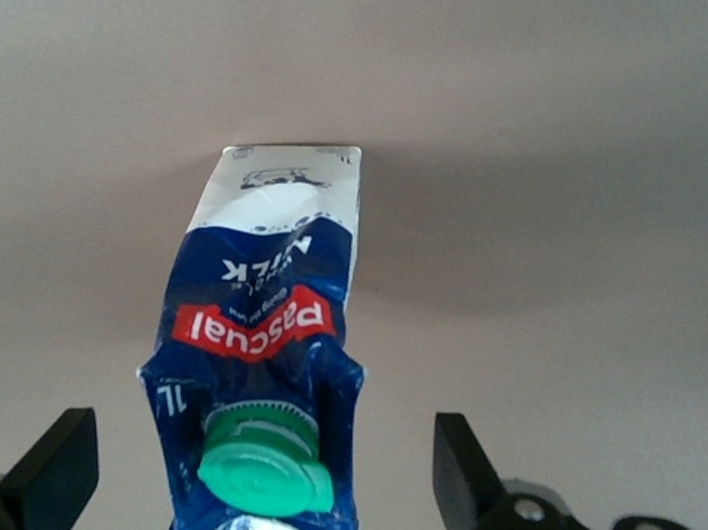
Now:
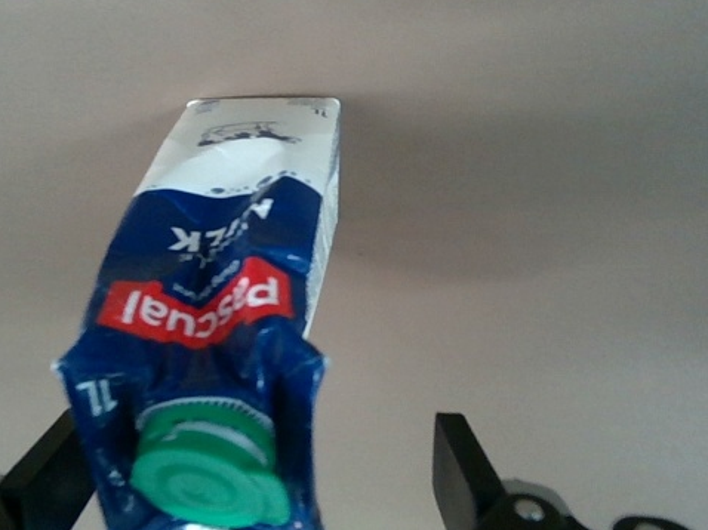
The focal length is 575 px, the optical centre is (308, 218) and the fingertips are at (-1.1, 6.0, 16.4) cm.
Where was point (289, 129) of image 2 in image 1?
[320, 175]
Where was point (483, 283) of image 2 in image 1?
[491, 317]
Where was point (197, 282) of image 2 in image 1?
[248, 307]
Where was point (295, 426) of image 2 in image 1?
[337, 428]
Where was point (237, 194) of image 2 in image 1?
[278, 232]
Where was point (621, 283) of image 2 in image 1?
[621, 319]
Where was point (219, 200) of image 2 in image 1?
[262, 237]
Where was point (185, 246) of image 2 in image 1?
[235, 276]
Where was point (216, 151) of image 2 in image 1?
[258, 194]
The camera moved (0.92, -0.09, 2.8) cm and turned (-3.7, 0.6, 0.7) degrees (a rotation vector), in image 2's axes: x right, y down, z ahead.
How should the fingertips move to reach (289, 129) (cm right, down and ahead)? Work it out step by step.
Same point in image 1: (320, 175)
Lens distortion: small
Without the rotation = (320, 175) rotated by (3.7, -0.6, -0.7) degrees = (313, 137)
Shift in x = 313 - 289 = 24 px
Pixels from centre = 313 - 308 = 5 px
Depth = (focal length * move right - pixels from centre * move ahead) / shift = (575 * 0.92 - 5 * 2.8) / 24 = (529 - 14) / 24 = 515 / 24 = 21.5 cm
Right of the camera = (x - centre x) * depth / focal length = (289 - 308) * 21.5 / 575 = -0.7 cm
Down from the camera = (y - centre y) * depth / focal length = (129 - 218) * 21.5 / 575 = -3.3 cm
From the fingertips = (right, down, depth) - fingertips = (-0.7, -3.3, 21.5) - (-1.1, 6.0, 16.4) = (0.4, -9.3, 5.1) cm
If I closed now, would that point be between the fingertips? no
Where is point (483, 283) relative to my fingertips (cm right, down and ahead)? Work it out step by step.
Same point in image 1: (491, 317)
Lens distortion: small
Without the rotation = (491, 317) rotated by (3.7, -0.6, -0.7) degrees = (484, 277)
Shift in y = 277 - 283 = -6 px, too small to triangulate
Depth: about 32.7 cm
Right of the camera = (x - centre x) * depth / focal length = (483 - 308) * 32.7 / 575 = 10.0 cm
Down from the camera = (y - centre y) * depth / focal length = (283 - 218) * 32.7 / 575 = 3.7 cm
From the fingertips = (right, down, depth) - fingertips = (10.0, 3.7, 32.7) - (-1.1, 6.0, 16.4) = (11.1, -2.3, 16.3) cm
If I closed now, would that point be between the fingertips? no
